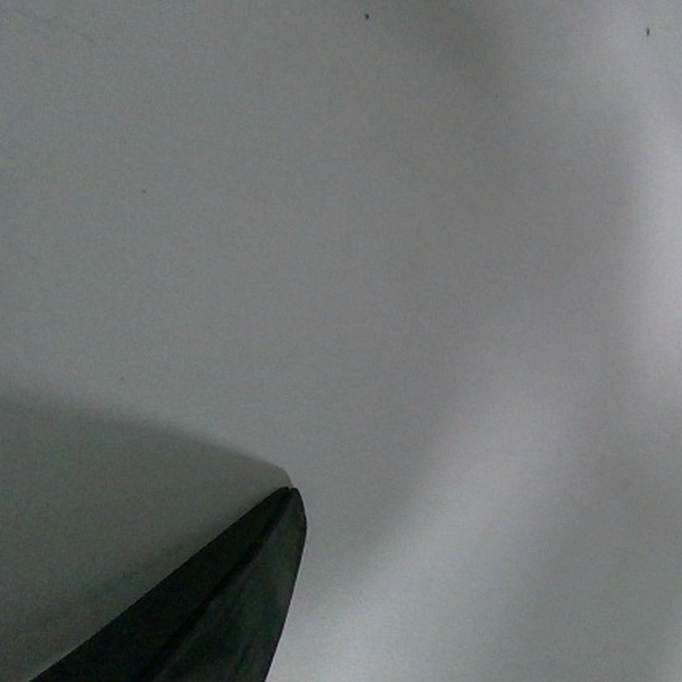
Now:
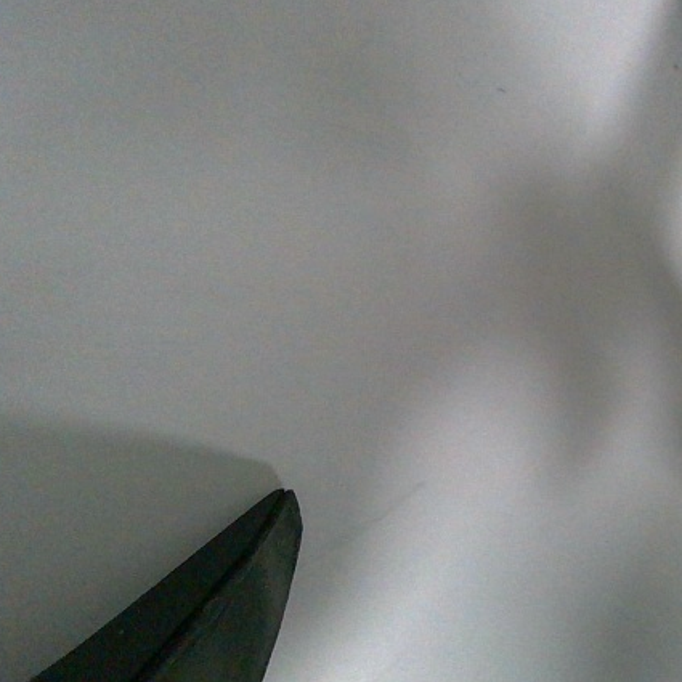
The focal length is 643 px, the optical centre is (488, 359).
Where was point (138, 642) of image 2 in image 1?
on the gripper
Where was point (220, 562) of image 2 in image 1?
on the gripper
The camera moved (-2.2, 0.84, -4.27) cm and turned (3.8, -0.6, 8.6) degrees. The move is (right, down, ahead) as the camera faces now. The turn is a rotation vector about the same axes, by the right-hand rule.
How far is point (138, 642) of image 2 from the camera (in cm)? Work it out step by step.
In image 1: it moves with the camera, so can't triangulate
Depth ≈ 6.8 cm
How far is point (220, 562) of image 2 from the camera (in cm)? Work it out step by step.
In image 1: it moves with the camera, so can't triangulate
Depth ≈ 7.8 cm
